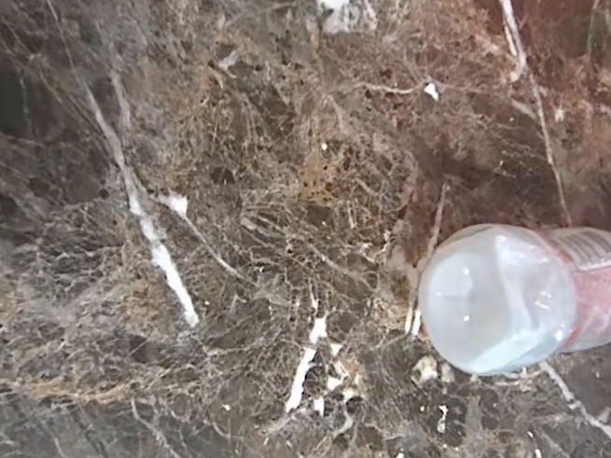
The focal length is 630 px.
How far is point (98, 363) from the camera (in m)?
0.21
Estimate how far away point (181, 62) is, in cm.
22.8
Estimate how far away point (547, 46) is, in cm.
34.0
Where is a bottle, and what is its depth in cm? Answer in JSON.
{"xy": [519, 292], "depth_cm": 23.6}
